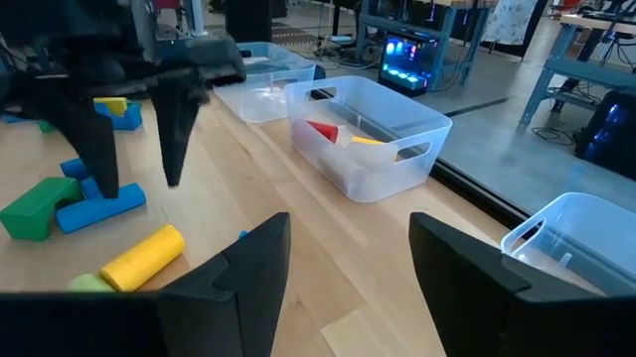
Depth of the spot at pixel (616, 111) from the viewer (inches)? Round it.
90 in
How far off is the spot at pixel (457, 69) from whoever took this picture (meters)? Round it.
3.61 m
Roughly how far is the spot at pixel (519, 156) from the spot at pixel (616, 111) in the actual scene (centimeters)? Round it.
72 cm
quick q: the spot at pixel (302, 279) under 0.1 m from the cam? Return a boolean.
false
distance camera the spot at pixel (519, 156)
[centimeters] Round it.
239 cm
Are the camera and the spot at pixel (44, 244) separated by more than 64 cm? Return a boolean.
false
